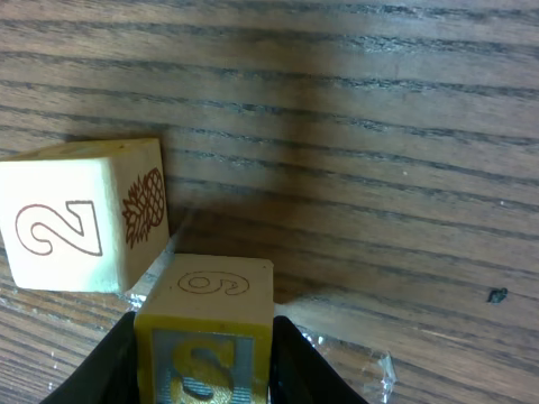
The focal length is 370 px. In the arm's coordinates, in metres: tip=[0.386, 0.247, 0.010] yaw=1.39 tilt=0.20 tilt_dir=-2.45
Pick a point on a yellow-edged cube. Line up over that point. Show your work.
Yellow-edged cube: pixel (202, 326)
Going straight down, the gripper lands at: (216, 334)
Error right in the picture ~ 0.000 m
Error up in the picture ~ 0.014 m
Picture right, in the arm's axes = (cos(yaw), sin(yaw)) = (cos(1.39), sin(1.39)) = (0.180, 0.984)
Picture up, in the arm's axes = (-sin(yaw), cos(yaw)) = (-0.984, 0.180)
Move = error right * picture right + error up * picture up = 0.000 * (0.180, 0.984) + 0.014 * (-0.984, 0.180) = (-0.014, 0.003) m
New position = tip + move = (0.386, 0.247) + (-0.014, 0.003) = (0.372, 0.250) m
Distance to move = sqrt((-0.014)**2 + 0.003**2) = 0.014 m
Lined up to begin with (within 0.02 m)? 0.014 < 0.02, so yes
